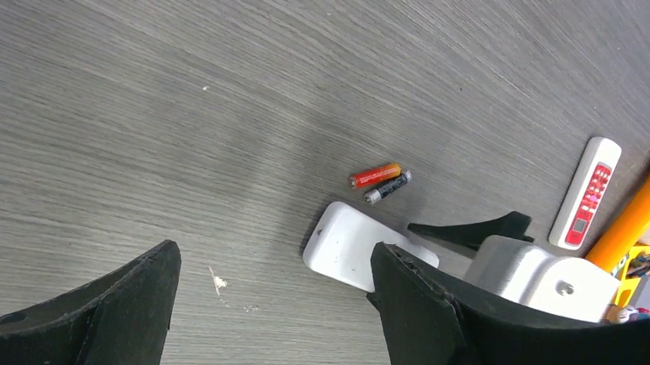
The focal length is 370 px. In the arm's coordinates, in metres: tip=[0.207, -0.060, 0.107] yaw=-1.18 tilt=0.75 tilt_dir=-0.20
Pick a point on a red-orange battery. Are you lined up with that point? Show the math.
Red-orange battery: pixel (388, 172)
Where the gripper would land if lowered vertically: (211, 196)
Gap right in the picture ≈ 0.135 m
Gap up in the picture ≈ 0.006 m
Picture right, in the arm's axes = (cos(yaw), sin(yaw)) = (cos(-1.18), sin(-1.18)) = (0.381, -0.925)
Picture up, in the arm's axes = (-sin(yaw), cos(yaw)) = (0.925, 0.381)
Move = gap right × picture right + gap up × picture up = 0.135 × (0.381, -0.925) + 0.006 × (0.925, 0.381) = (0.057, -0.123) m
Target = tip + move = (0.207, -0.060) + (0.057, -0.123) = (0.264, -0.183) m
Distance to move = √(0.057² + (-0.123)²) = 0.136 m
Lined up (within 0.02 m)? 0.136 ≥ 0.02, so no
